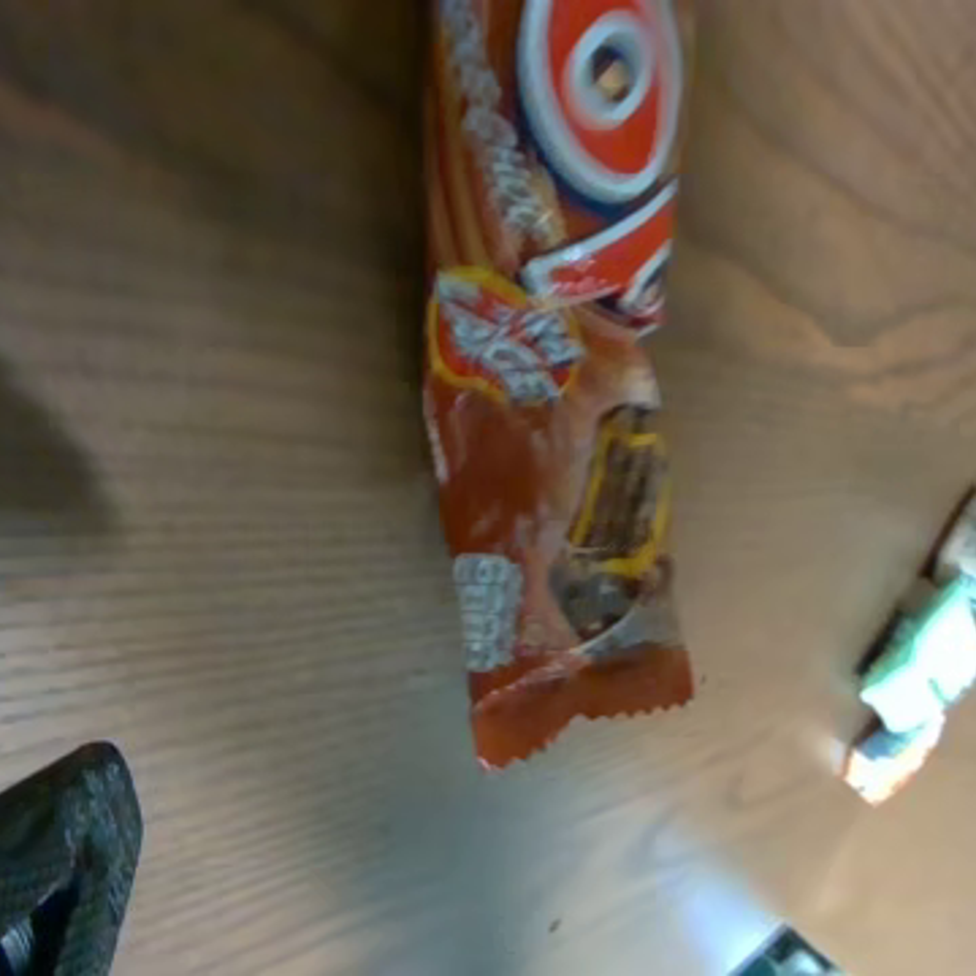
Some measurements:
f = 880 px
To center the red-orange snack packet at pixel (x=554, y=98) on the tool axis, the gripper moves 0.1cm to the left and 6.9cm up.
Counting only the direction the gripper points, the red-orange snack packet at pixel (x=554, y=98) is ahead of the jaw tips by 4.6cm.
